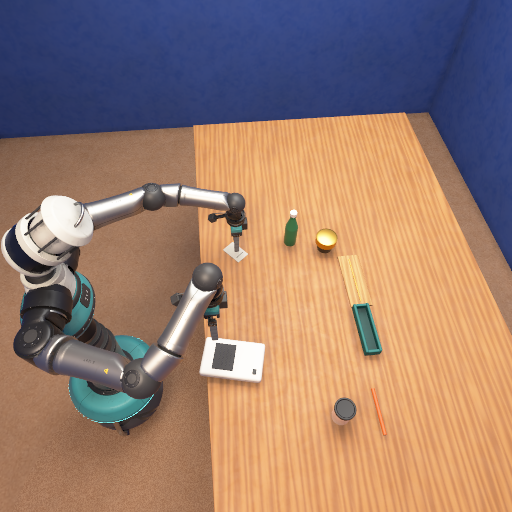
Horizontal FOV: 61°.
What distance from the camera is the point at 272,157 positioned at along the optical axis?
6.476 ft

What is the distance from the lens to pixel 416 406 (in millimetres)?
1361

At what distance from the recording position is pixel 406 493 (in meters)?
1.23

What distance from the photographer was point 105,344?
4.851 ft

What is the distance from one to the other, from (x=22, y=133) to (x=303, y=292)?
2.55 m

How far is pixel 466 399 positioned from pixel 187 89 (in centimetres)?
248.7

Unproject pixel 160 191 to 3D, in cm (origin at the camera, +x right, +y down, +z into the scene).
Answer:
(-30.3, -20.5, 138.5)

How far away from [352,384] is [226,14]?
2.22 m

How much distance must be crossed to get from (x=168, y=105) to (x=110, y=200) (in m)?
1.92

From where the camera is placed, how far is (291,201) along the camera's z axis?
1.83m

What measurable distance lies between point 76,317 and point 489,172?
2.50m

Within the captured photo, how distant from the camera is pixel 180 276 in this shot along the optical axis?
247.6 centimetres

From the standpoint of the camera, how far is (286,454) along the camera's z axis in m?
1.28

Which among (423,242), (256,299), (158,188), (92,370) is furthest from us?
(423,242)

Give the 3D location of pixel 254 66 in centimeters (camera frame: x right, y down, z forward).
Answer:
(-1.0, -124.0, 285.6)

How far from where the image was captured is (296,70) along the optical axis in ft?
9.57

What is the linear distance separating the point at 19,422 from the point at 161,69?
85.45 inches

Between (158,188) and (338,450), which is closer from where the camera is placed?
(338,450)

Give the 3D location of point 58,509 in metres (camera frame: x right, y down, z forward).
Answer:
(-0.826, 1.060, 1.825)

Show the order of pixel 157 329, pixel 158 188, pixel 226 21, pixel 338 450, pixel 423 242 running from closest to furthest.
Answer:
pixel 338 450, pixel 158 188, pixel 423 242, pixel 157 329, pixel 226 21

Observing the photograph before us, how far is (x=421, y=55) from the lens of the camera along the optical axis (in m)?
2.93

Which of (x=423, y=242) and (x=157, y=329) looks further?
(x=157, y=329)

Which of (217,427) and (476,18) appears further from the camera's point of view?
(476,18)
